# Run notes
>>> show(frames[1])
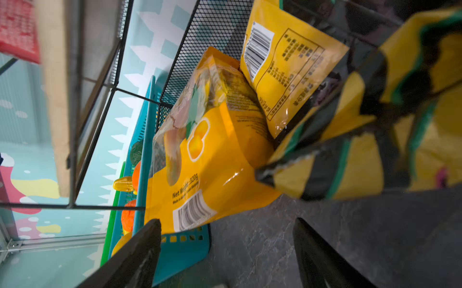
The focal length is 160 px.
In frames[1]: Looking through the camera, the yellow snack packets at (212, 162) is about eleven centimetres away.
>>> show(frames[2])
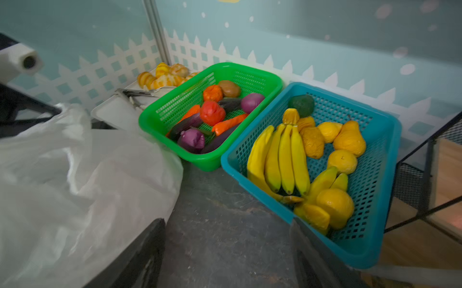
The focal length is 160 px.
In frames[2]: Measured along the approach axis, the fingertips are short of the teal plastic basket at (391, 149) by twenty-one centimetres.
